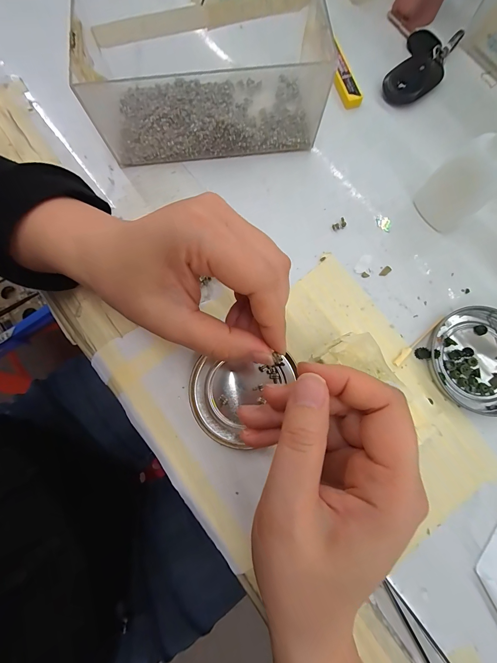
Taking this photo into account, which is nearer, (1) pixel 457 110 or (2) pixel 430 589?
(2) pixel 430 589

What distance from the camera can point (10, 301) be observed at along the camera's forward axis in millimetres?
511

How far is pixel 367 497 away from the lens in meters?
0.116

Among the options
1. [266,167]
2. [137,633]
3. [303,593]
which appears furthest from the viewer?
[137,633]

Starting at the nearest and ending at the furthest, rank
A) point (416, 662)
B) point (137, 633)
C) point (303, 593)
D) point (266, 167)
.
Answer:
point (303, 593) → point (416, 662) → point (266, 167) → point (137, 633)

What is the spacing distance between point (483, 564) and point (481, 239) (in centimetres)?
24.4

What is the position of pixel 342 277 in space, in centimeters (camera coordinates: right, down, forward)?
(7.7, -4.4, 23.6)

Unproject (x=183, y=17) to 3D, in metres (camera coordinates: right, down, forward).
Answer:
(-0.051, -0.247, 0.227)

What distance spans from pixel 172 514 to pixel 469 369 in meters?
0.362

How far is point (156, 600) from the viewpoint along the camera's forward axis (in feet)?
1.043

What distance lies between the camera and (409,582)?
0.190 meters

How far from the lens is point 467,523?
0.648ft

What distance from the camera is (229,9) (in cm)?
22.5

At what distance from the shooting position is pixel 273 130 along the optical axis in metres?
0.254

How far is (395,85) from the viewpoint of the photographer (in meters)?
0.267

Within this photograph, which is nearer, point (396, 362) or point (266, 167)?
point (396, 362)

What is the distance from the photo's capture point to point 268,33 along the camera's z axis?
0.242 meters

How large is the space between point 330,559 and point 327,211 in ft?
0.784

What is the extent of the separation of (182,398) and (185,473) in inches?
2.08

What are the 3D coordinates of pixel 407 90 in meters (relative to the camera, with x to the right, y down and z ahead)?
(0.147, -0.223, 0.267)

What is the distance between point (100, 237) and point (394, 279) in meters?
0.214

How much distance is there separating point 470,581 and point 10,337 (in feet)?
2.005

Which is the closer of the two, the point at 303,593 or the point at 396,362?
the point at 303,593
